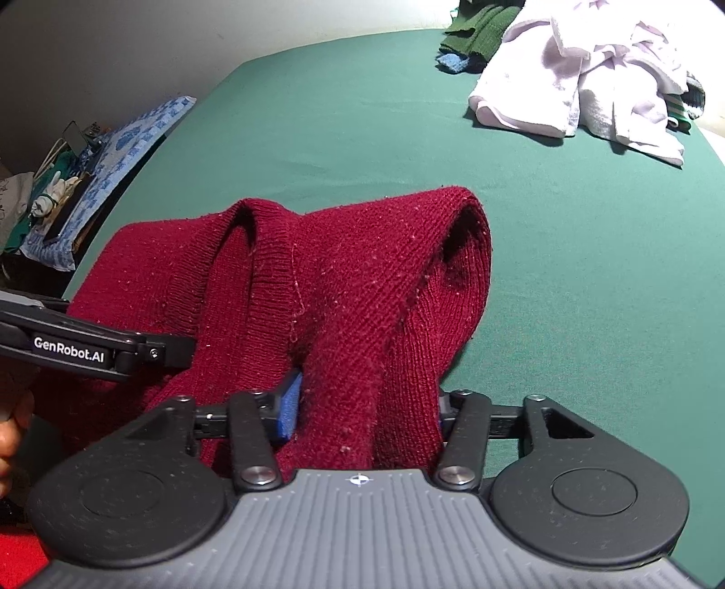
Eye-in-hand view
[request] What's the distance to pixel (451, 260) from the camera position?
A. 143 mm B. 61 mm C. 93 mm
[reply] A
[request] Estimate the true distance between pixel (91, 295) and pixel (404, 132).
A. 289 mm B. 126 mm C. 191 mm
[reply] A
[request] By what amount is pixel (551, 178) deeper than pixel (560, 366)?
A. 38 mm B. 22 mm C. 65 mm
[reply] C
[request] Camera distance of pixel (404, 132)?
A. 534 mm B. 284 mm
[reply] B
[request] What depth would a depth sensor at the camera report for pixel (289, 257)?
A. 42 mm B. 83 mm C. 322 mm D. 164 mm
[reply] D
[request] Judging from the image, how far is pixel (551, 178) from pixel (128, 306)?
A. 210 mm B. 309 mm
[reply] B
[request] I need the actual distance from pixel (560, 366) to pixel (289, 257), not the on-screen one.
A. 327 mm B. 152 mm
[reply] B
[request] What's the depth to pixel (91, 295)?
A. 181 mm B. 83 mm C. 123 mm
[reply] A
